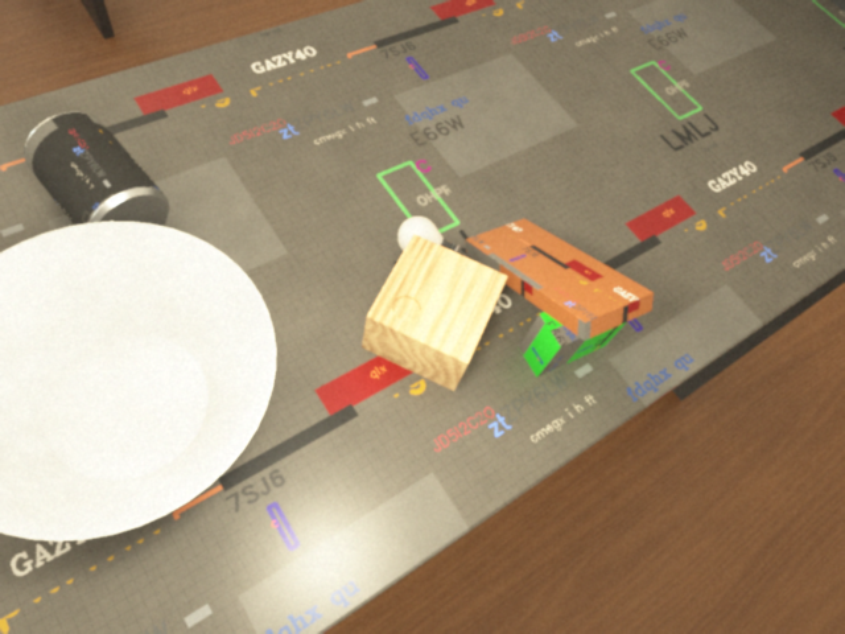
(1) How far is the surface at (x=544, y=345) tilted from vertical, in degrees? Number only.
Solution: 0
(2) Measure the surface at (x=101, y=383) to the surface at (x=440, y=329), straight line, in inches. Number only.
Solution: 11
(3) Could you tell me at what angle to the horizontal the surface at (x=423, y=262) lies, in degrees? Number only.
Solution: 0
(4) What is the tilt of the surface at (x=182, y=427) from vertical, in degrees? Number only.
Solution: 90
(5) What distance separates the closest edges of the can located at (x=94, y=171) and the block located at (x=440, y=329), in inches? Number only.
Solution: 8
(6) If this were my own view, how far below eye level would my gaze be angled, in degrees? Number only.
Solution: 60
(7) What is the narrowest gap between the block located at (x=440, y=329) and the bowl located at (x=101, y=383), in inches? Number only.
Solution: 3
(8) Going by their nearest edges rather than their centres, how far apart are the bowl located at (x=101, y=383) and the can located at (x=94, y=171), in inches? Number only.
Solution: 1
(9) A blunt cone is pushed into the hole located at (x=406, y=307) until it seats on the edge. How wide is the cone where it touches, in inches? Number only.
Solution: 1
